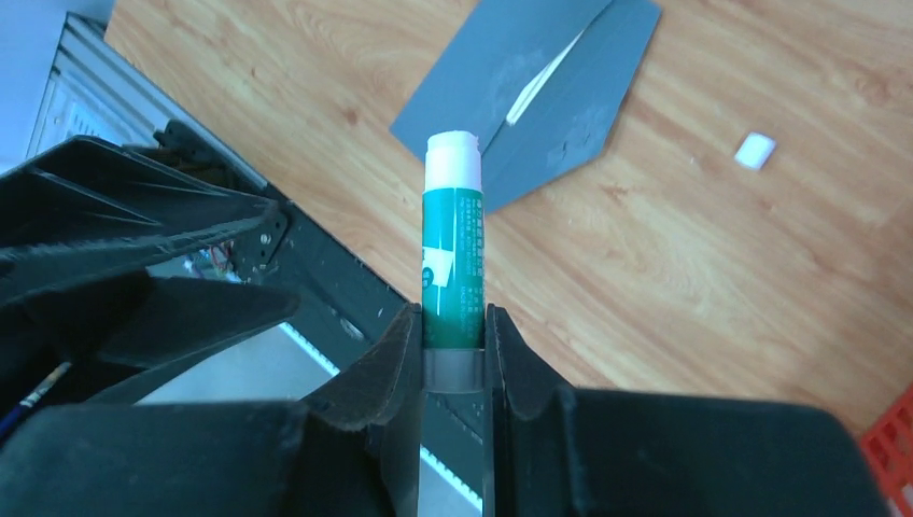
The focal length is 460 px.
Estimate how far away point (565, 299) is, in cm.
41.9
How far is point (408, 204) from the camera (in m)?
0.457
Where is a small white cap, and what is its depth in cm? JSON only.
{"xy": [759, 145], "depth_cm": 33.5}
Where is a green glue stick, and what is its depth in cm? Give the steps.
Location: (451, 199)
Edges: (453, 131), (453, 392)
Size in the image = 392 - 131 = 261 px
Physical size ~ 7.7 cm
Distance = focal length * physical size / size in the image = 460 * 7.7 / 261 = 13.6 cm
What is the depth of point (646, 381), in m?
0.406
